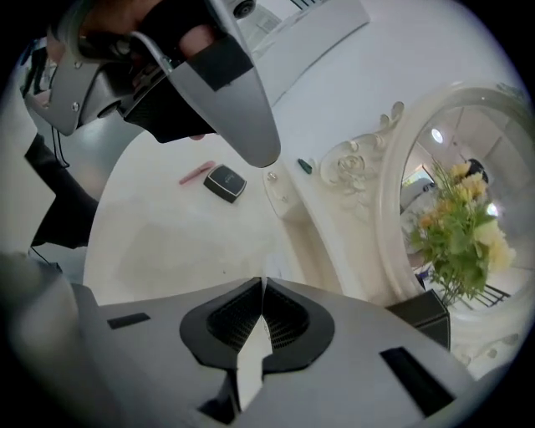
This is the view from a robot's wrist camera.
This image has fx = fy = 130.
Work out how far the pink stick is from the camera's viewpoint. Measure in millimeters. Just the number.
210
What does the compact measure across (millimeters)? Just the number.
68
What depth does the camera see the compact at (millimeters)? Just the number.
212
